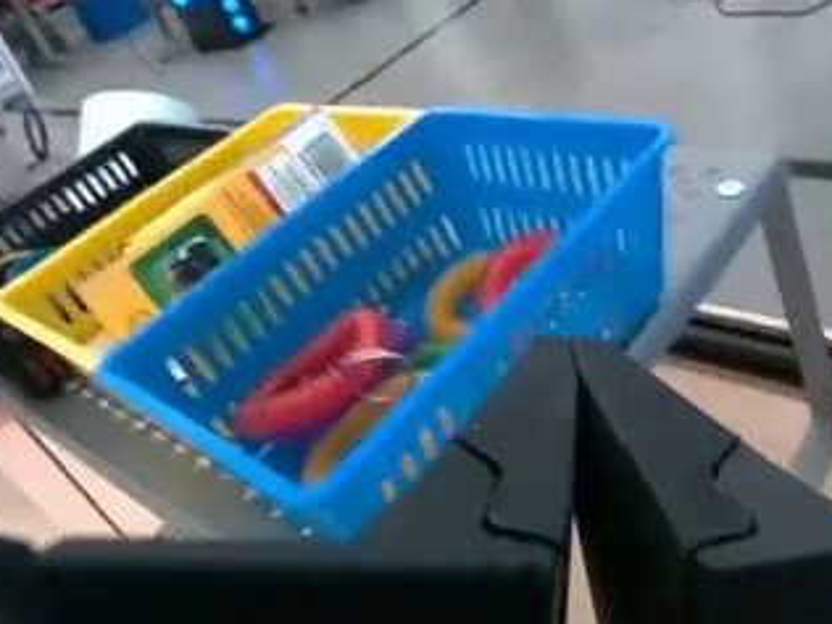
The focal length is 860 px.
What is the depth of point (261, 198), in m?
0.315
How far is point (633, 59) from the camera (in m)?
3.089
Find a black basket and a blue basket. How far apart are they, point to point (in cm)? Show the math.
Black basket: at (132, 161), depth ≈ 46.4 cm
Blue basket: at (483, 177), depth ≈ 31.8 cm
Difference in the image plane ≈ 19.3 cm
Depth difference = 46.4 - 31.8 = 14.6 cm
Total distance = √(difference in the image plane² + depth difference²) = √(19.3² + 14.6²) = 24.2 cm
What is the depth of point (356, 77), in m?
3.821
